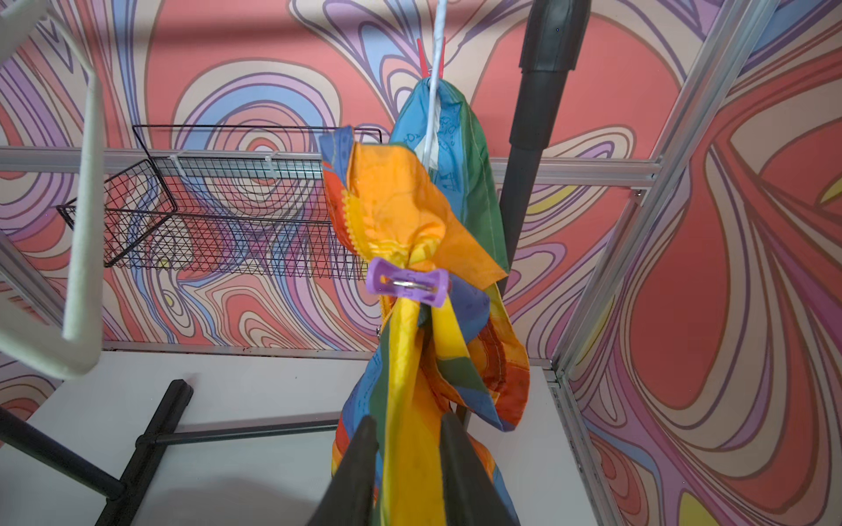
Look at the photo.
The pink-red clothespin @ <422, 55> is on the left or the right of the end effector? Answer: right
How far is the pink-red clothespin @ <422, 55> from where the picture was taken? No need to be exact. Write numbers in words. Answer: forty centimetres
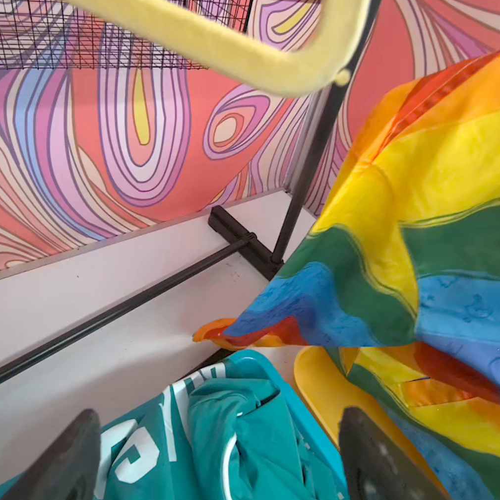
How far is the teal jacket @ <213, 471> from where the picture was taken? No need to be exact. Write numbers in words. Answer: twenty-seven centimetres
